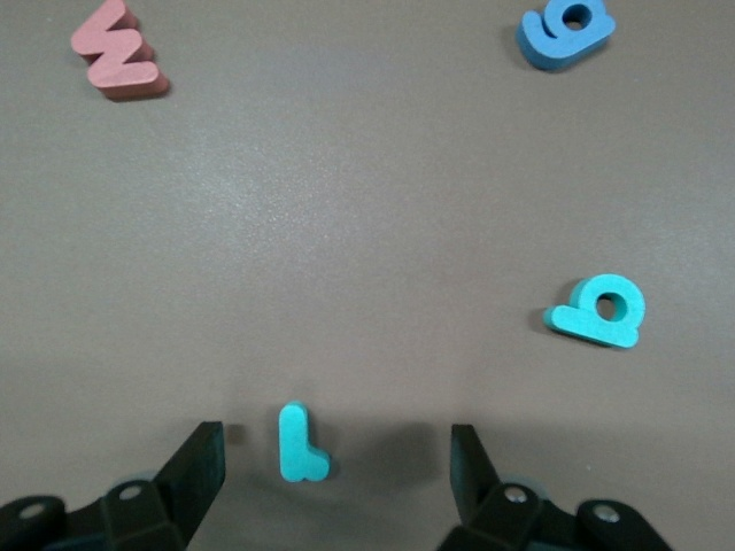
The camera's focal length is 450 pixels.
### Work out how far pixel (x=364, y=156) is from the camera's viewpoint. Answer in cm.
Approximately 17.2 centimetres.

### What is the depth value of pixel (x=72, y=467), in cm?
Its depth is about 15.9 centimetres.

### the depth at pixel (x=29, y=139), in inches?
Somewhere near 6.7 inches.

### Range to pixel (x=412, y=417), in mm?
Estimated at 162 millimetres.

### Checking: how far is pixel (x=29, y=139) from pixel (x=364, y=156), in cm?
They're about 13.1 centimetres apart.

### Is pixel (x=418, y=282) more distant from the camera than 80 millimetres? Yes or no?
yes

